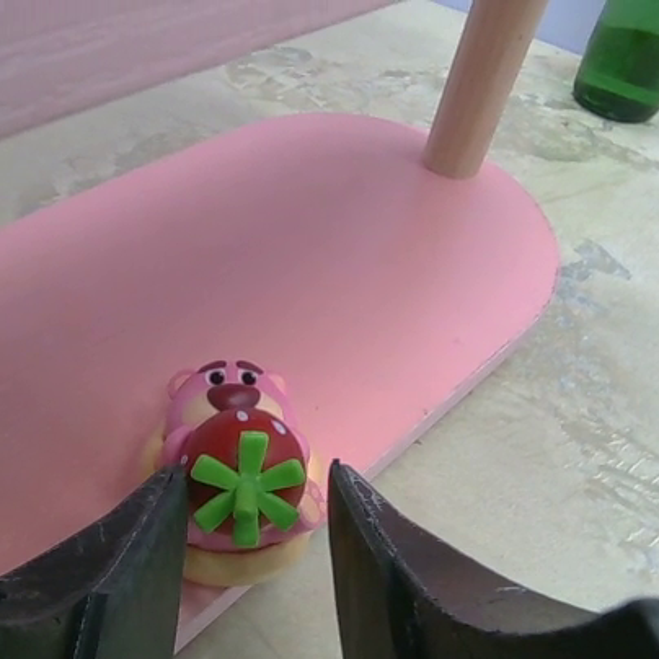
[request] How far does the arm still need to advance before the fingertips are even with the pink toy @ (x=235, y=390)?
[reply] around 3.0 cm
